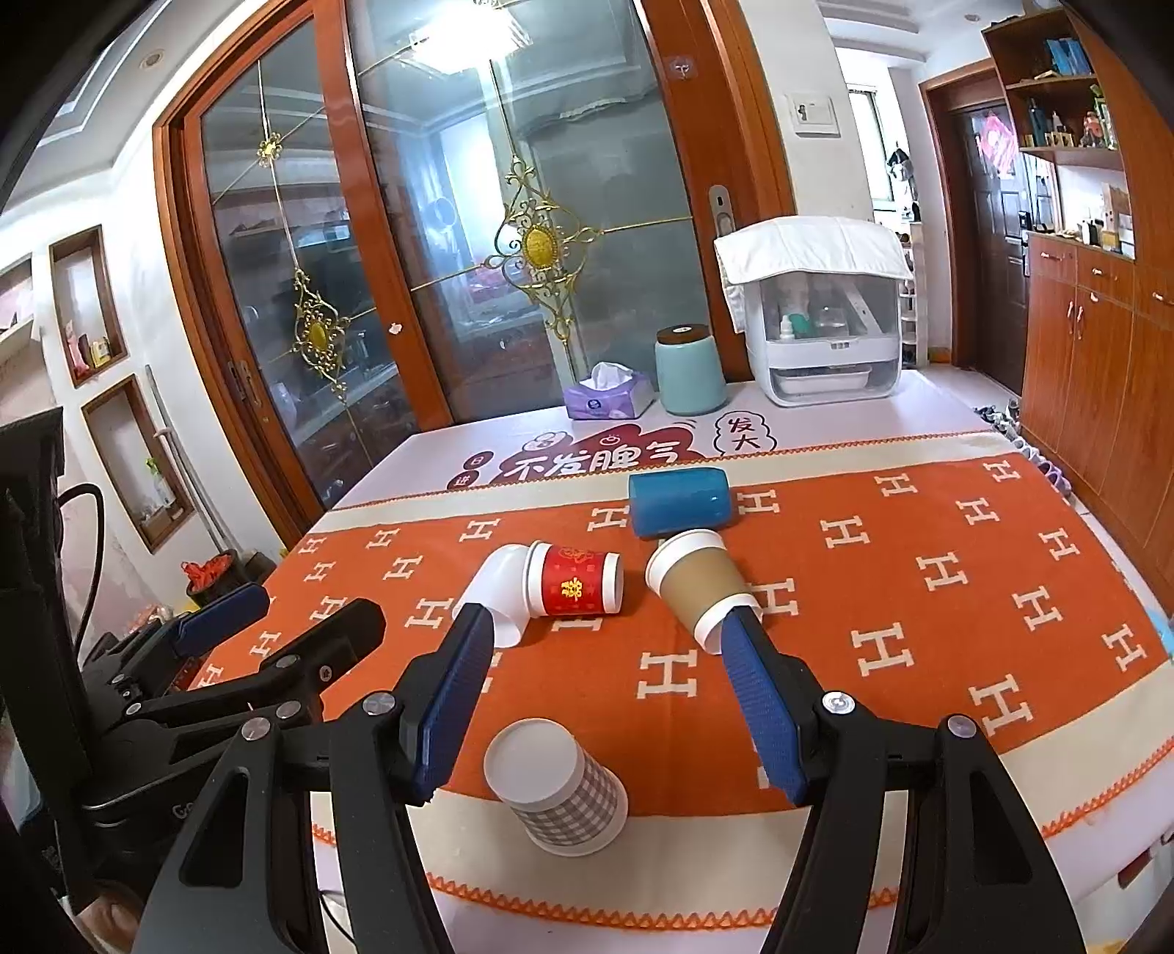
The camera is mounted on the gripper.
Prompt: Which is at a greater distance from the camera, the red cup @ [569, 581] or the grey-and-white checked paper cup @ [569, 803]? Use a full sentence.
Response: Depth comparison of the red cup @ [569, 581] and the grey-and-white checked paper cup @ [569, 803]: the farther is the red cup.

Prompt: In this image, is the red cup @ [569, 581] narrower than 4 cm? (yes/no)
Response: no

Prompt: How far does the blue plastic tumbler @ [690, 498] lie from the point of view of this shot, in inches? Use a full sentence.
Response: The range from the camera to the blue plastic tumbler @ [690, 498] is 18 in.

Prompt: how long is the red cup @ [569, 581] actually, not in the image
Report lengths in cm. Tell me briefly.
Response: End to end, the red cup @ [569, 581] spans about 8 cm.

